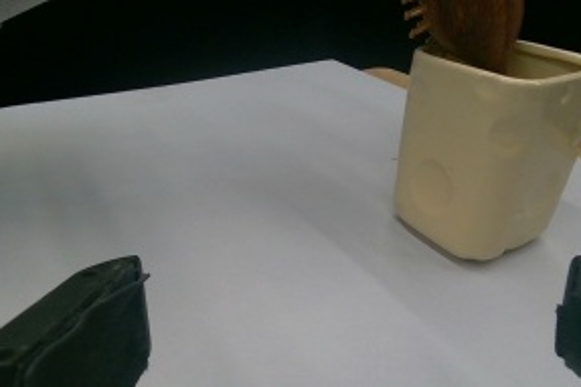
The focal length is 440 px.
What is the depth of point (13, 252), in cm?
26.4
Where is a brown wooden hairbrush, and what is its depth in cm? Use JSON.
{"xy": [472, 27], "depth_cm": 22.8}
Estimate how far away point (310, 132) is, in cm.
42.3
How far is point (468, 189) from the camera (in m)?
0.233
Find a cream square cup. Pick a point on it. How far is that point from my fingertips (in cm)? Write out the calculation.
Where the fingertips would meet: at (349, 276), depth ~ 11.2 cm
Cream square cup: at (496, 126), depth ~ 21.0 cm
Forward = object depth - fingertip depth = 21.0 - 11.2 = 9.8 cm
Right of the fingertips ~ 7.9 cm
Down from the fingertips ~ -6.5 cm
Total distance = sqrt(forward**2 + right**2 + down**2) = sqrt(9.8**2 + 7.9**2 + (-6.5)**2) = 14.2 cm
